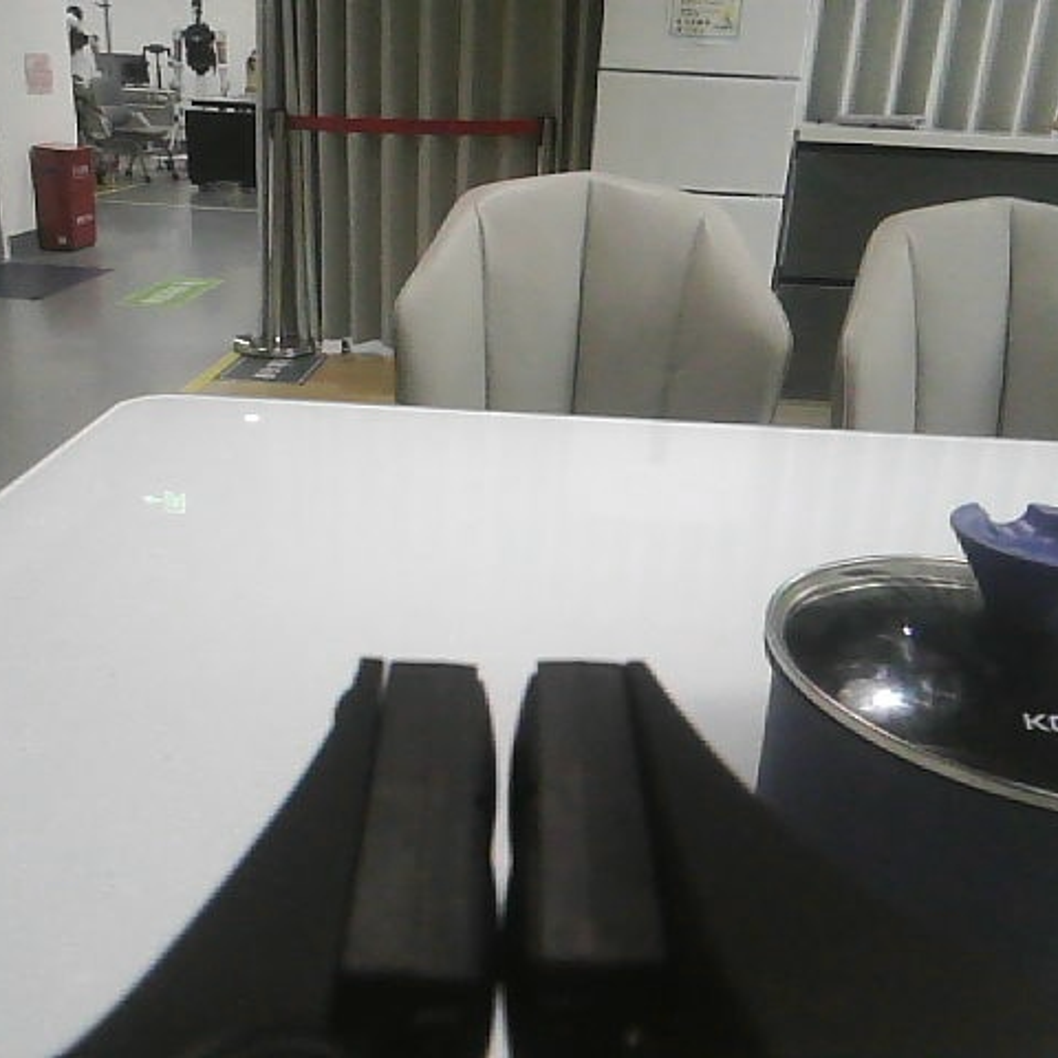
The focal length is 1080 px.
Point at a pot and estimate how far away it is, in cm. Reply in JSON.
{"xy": [984, 739], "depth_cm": 32.2}
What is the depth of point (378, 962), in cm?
7.4
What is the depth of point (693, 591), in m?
0.625
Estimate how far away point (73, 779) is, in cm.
43.5
